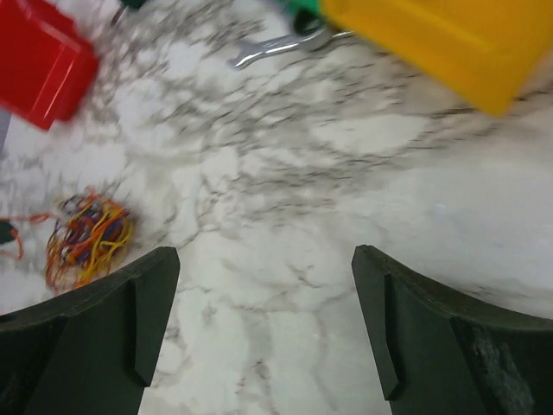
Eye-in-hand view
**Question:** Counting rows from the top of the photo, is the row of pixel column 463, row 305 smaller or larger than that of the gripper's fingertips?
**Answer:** larger

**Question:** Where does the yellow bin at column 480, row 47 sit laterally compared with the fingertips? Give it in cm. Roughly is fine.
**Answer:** right 9 cm

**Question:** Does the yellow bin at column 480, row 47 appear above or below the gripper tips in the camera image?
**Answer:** above

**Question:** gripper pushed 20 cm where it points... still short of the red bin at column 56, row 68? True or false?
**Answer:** true

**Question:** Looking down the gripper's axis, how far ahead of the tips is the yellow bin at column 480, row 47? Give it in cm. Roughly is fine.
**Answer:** 6 cm

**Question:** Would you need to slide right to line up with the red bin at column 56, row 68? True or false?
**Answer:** false

